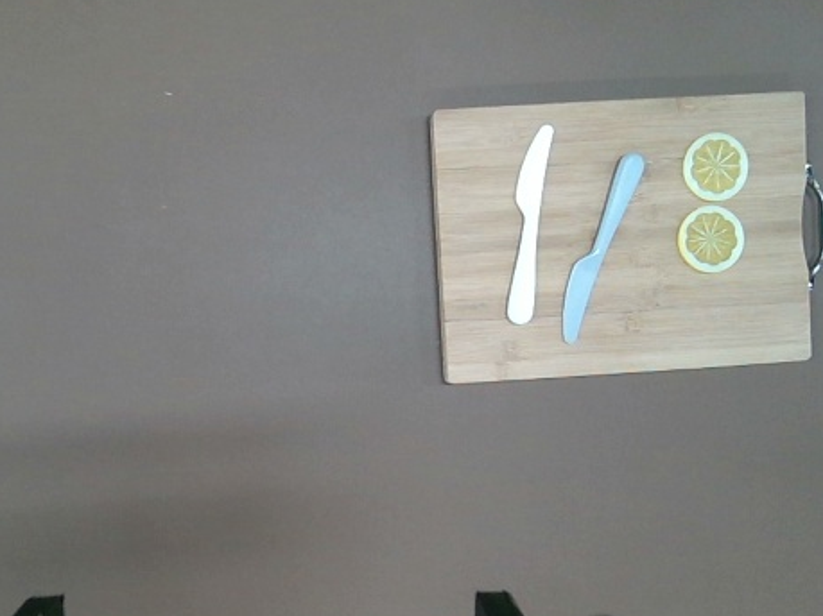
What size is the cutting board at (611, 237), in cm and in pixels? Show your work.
Real size ≈ 32.8 cm
Edge pixels: (438, 247), (800, 227)
Size in the image = √((800 - 438)² + (247 - 227)²) = 363 px
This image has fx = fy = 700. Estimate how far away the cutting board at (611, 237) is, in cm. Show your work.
Depth = focal length · real size / size in the image = 700 · 32.8 / 363 = 63.3 cm
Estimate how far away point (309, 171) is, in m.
0.615
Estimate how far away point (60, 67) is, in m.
0.605
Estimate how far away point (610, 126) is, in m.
0.608
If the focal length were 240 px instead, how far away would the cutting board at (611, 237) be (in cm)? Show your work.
Depth = focal length · real size / size in the image = 240 · 32.8 / 363 = 21.7 cm
